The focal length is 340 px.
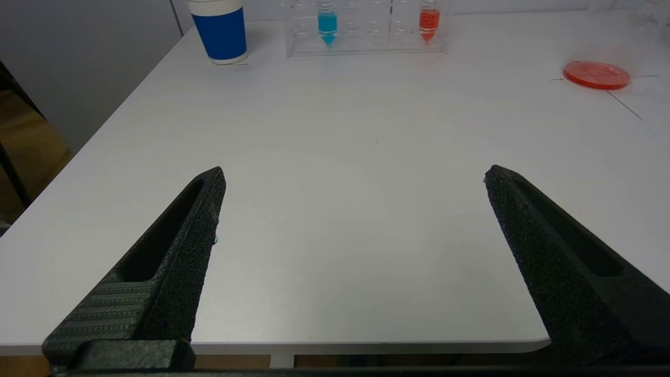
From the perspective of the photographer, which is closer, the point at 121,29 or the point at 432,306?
the point at 432,306

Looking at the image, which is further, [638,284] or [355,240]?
[355,240]

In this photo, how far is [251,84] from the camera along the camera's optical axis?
1.468 feet

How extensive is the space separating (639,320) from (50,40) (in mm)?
997

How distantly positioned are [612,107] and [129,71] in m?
0.890

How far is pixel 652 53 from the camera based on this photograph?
45.6cm

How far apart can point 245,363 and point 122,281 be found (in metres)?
0.179

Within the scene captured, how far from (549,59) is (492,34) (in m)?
0.110

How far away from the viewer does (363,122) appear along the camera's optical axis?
1.212 feet

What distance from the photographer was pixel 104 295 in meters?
0.069

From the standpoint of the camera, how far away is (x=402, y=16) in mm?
495

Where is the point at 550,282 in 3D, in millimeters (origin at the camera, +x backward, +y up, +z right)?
(-84, -24, 55)

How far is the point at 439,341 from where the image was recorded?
0.662 ft

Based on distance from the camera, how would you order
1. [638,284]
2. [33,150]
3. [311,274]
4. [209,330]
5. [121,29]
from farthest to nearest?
[33,150]
[121,29]
[311,274]
[209,330]
[638,284]

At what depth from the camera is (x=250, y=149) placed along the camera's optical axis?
344mm

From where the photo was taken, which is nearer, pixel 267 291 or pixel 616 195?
pixel 267 291

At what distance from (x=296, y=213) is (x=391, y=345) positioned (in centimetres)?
12.5

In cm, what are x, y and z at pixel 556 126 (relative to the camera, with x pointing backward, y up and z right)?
(-35.0, 6.2, 23.5)

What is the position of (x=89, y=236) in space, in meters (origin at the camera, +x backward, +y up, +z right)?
(-0.275, -0.041, -0.199)

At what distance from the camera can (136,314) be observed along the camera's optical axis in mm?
65

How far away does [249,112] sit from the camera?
15.62 inches

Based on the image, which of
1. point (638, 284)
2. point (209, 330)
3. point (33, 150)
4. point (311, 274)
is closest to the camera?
point (638, 284)

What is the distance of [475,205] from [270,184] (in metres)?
0.177
